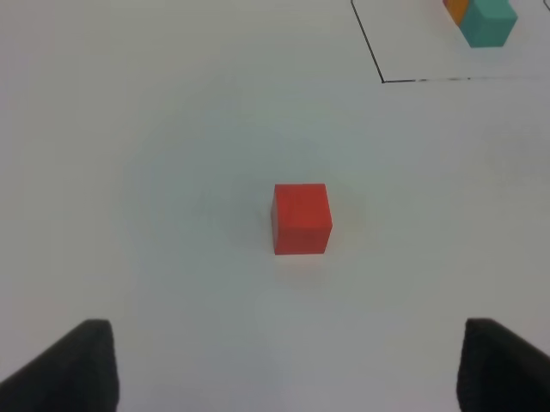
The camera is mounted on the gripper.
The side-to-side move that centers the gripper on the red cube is 0.6 in to the right.
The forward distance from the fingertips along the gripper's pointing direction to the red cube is 9.3 in.
